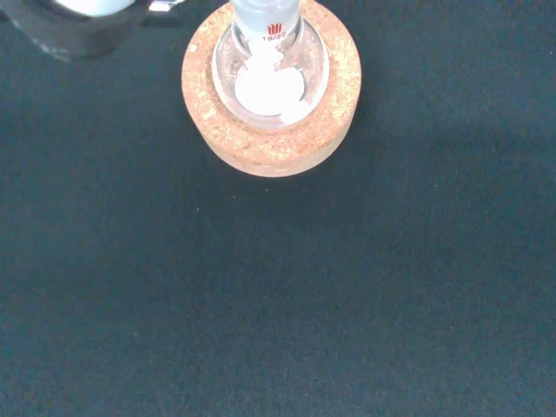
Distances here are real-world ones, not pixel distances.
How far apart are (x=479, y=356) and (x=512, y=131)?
4.25 inches

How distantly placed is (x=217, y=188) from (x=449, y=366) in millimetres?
135

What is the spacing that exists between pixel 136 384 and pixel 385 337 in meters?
0.12

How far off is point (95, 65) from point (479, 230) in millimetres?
205

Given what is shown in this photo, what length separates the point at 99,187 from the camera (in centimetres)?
25.9

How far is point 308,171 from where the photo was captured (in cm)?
25.7

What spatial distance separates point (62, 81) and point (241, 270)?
13.2 centimetres

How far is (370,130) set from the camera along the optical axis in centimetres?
26.0

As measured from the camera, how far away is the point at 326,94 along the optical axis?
235mm

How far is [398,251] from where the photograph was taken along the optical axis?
25.0 centimetres

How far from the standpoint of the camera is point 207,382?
242mm

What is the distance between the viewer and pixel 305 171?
25.7 cm

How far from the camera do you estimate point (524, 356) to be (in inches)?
9.46

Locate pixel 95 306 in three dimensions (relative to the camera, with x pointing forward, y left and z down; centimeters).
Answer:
(24.9, 8.6, 4.5)

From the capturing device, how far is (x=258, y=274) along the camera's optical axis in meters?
0.25

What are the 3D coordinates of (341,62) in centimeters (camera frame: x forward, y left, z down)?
(23.9, -2.8, -6.6)

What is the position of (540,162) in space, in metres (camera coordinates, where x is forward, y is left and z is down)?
(0.255, -0.124, -0.022)

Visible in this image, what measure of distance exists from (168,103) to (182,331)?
0.366 feet
